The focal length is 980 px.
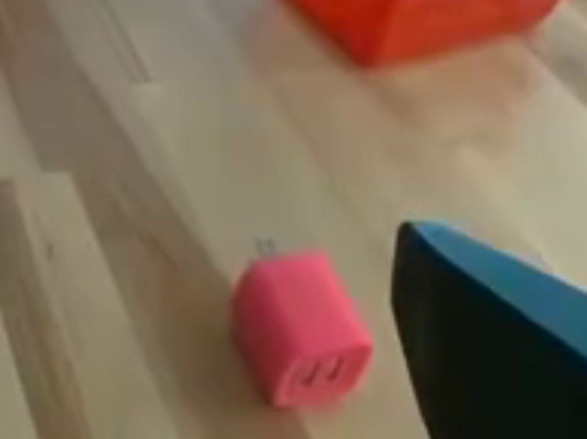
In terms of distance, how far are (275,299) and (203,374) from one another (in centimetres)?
3.9

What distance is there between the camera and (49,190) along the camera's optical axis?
38.8 centimetres

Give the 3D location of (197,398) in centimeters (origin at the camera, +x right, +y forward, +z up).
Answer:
(-3.4, 34.3, -6.0)

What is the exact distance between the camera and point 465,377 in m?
0.097

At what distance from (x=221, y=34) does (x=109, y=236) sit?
0.498ft

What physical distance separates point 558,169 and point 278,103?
0.131 meters

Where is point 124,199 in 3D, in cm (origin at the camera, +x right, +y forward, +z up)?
(-6.9, 39.5, 0.8)

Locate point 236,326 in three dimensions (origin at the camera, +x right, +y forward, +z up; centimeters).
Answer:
(-2.2, 35.7, -3.7)

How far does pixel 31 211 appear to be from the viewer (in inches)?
14.89

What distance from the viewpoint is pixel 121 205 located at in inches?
15.50

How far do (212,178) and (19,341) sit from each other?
117 mm

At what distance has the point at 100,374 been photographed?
0.338 m

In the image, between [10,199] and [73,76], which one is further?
[73,76]

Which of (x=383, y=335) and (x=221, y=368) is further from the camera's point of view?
(x=383, y=335)

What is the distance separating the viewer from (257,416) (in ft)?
1.132

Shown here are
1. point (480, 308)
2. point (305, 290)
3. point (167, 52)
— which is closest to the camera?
point (480, 308)

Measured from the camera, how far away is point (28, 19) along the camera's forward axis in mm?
459

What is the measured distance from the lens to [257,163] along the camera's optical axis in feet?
1.415

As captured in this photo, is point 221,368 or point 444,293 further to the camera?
point 221,368

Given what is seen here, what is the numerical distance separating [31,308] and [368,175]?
0.545 ft

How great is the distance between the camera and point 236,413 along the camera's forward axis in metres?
0.344

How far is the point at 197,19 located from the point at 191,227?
142mm

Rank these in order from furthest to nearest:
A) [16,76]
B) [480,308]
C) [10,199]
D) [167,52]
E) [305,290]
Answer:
1. [167,52]
2. [16,76]
3. [10,199]
4. [305,290]
5. [480,308]
